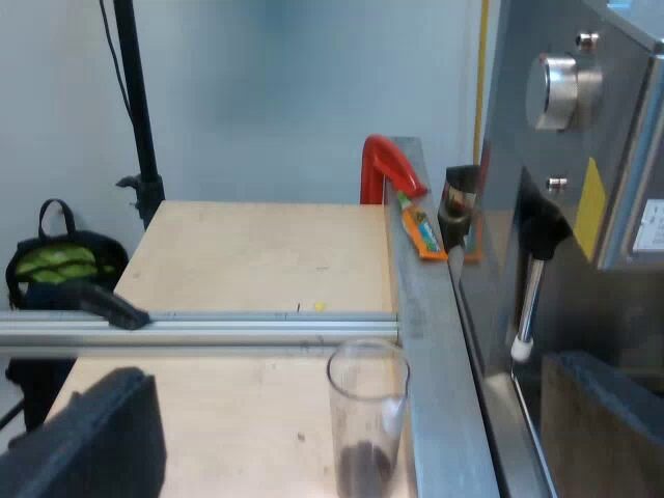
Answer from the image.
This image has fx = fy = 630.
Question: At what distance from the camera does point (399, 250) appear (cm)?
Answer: approximately 60.2 cm

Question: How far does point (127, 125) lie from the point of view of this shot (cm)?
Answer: approximately 123.6 cm

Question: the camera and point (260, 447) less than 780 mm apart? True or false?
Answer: true

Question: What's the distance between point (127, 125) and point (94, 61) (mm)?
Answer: approximately 127 mm

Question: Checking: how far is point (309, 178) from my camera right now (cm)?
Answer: approximately 128.4 cm

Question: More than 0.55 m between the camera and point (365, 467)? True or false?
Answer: false

